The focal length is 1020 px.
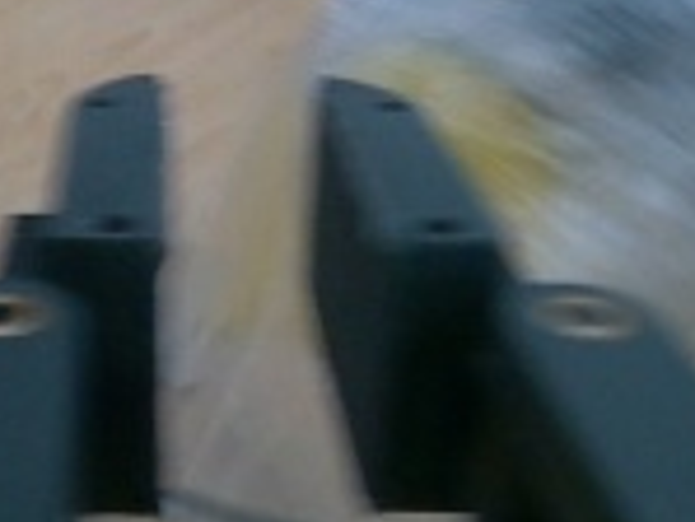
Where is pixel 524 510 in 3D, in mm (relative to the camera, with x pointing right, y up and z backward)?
(12, -17, -75)

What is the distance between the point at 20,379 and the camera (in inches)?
2.59

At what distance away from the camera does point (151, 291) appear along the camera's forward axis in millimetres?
82

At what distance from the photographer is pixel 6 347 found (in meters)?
0.069

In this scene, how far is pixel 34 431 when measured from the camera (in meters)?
0.061

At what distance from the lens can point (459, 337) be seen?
0.086m

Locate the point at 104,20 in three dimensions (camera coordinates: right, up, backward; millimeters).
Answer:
(-56, 56, -227)

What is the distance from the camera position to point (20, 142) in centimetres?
22.0

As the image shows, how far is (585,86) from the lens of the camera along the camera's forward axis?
0.137 meters

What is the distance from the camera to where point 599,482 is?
0.063m

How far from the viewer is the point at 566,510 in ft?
0.221
